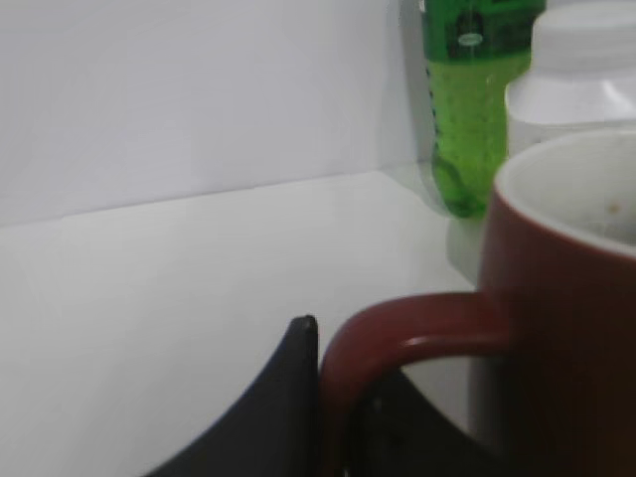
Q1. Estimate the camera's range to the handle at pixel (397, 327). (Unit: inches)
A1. 3.2 inches.

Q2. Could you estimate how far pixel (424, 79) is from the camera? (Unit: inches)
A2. 13.7 inches.

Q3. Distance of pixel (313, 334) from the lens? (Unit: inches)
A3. 4.2 inches.

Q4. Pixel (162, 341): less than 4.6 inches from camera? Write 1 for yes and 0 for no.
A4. 0

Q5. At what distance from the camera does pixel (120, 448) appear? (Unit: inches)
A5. 7.8 inches.

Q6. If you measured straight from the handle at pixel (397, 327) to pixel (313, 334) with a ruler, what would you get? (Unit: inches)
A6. 1.2 inches.

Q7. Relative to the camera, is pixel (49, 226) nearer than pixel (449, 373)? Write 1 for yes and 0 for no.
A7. 0

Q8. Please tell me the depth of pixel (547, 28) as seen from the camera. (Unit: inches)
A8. 6.9 inches.

